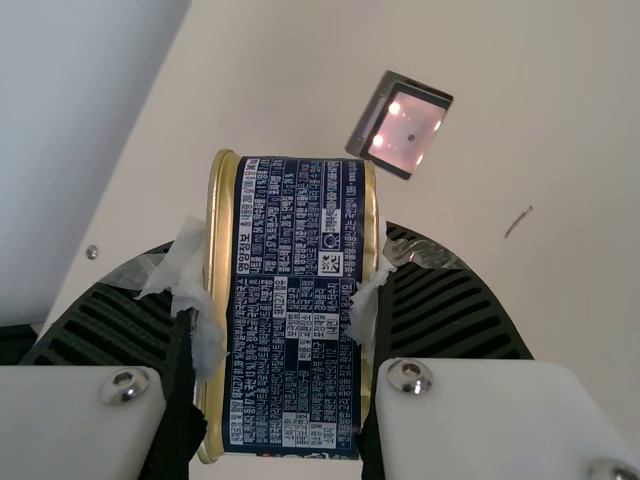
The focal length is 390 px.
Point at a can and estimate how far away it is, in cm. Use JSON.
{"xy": [292, 222], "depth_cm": 10.5}
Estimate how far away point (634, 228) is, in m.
0.21
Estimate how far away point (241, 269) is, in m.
0.10
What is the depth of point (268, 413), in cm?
10.2
